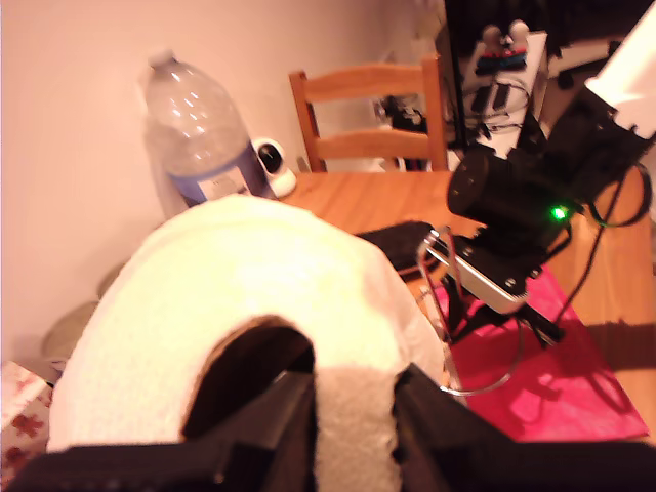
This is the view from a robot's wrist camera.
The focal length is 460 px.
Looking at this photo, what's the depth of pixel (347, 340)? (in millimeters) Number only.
98
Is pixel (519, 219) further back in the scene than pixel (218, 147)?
no
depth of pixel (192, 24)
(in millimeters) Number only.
836
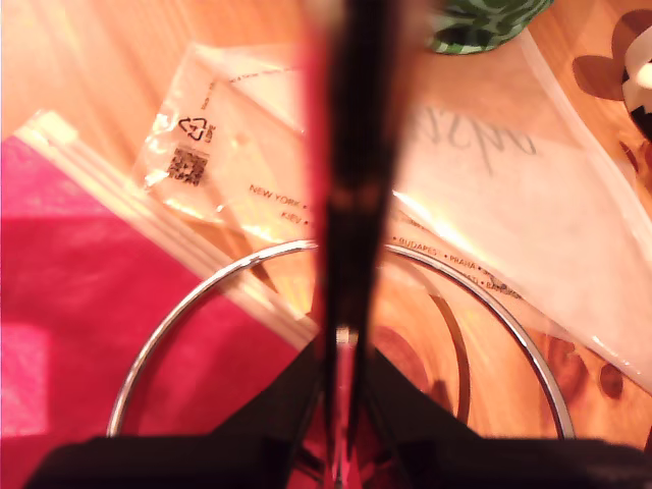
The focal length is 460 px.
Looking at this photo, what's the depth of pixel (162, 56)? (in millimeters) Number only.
183
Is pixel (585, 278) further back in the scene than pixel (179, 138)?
yes
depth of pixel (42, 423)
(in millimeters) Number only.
141
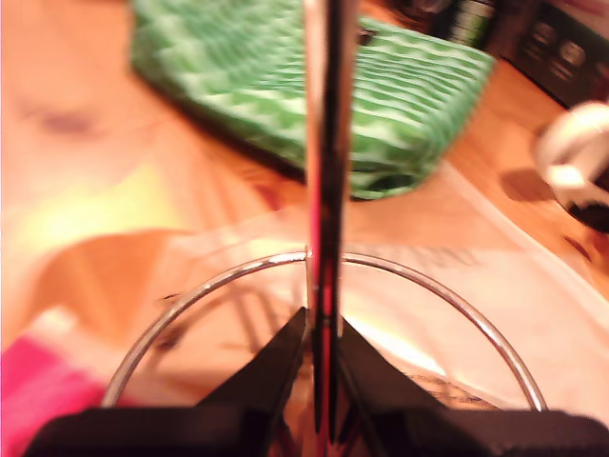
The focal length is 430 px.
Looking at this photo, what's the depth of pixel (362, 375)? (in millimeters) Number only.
89
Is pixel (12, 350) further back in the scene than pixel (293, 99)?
no
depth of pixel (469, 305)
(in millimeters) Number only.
218
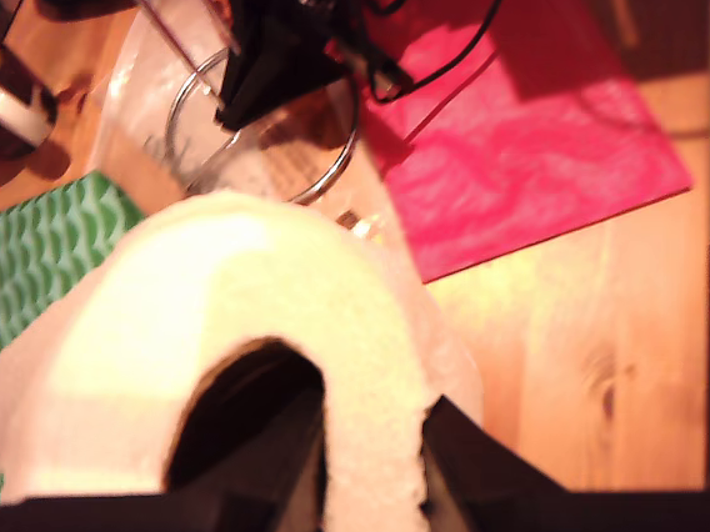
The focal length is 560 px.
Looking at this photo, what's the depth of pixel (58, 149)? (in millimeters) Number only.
408
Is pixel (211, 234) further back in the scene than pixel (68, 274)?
no
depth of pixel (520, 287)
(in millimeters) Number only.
320
